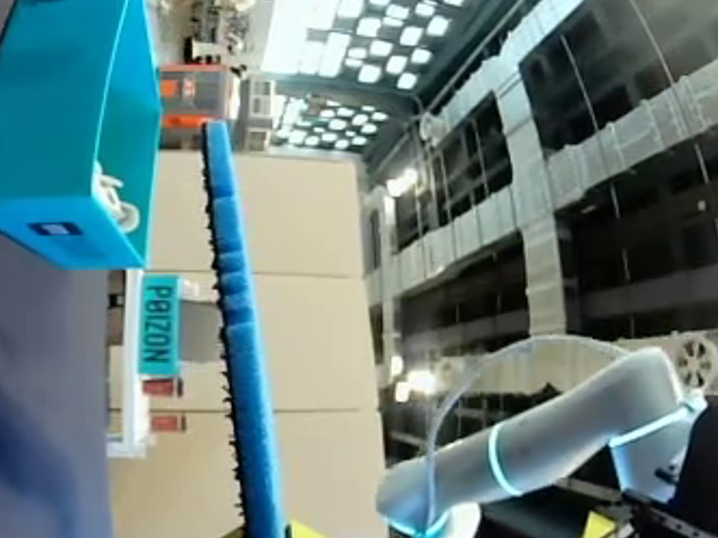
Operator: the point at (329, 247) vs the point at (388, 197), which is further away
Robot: The point at (388, 197) is further.
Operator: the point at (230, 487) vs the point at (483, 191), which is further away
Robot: The point at (483, 191) is further.
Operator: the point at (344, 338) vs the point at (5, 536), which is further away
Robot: The point at (344, 338) is further.
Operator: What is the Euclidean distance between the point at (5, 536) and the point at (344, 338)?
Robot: The distance is about 2.22 m.
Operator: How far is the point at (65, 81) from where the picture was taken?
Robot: That's 0.35 m.
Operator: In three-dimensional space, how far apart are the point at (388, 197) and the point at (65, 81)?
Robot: My estimate is 8.67 m.
